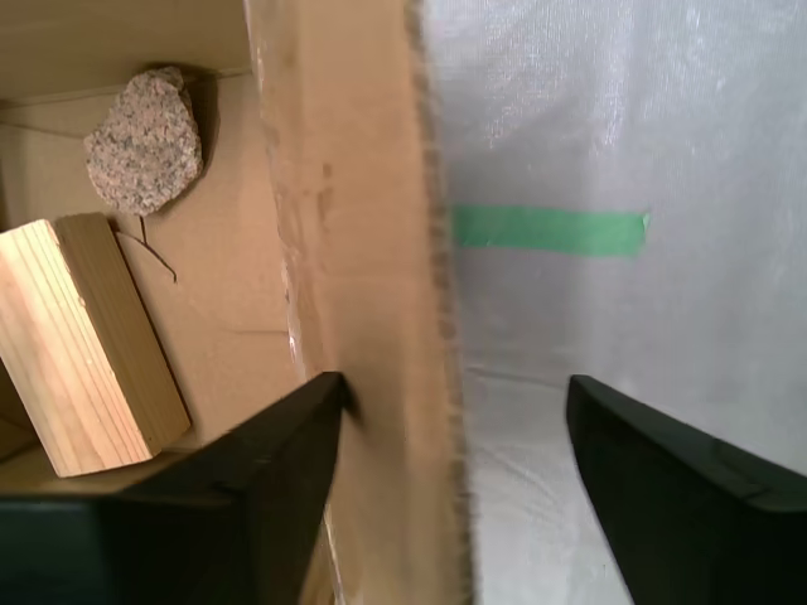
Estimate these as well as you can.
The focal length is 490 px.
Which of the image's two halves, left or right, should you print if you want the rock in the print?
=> left
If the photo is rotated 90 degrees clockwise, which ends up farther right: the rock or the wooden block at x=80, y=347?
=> the rock
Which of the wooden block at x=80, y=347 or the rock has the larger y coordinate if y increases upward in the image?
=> the rock
